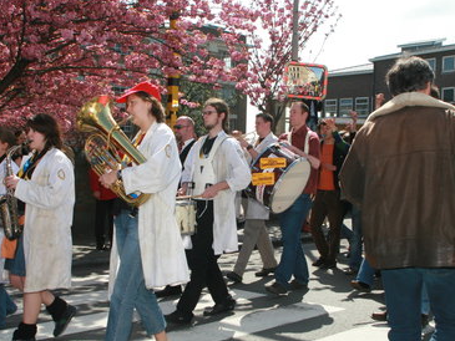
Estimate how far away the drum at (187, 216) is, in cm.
527.7
